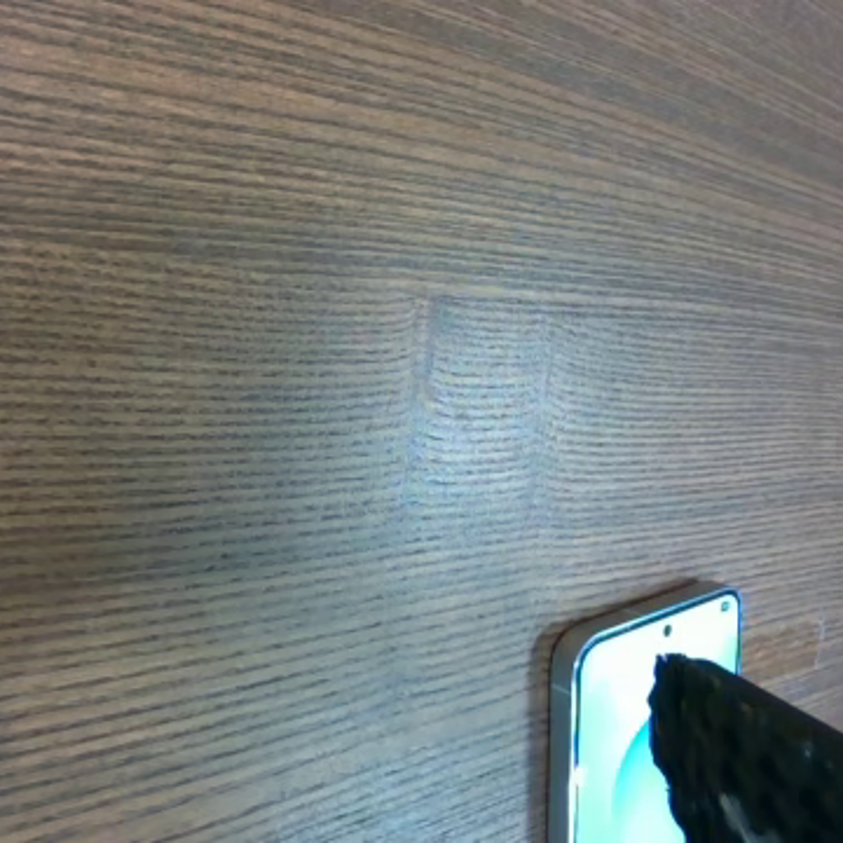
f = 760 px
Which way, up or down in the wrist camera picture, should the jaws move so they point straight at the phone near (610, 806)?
down
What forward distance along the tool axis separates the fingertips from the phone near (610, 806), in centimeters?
roughly 5.5 centimetres
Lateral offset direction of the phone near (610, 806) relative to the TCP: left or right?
right
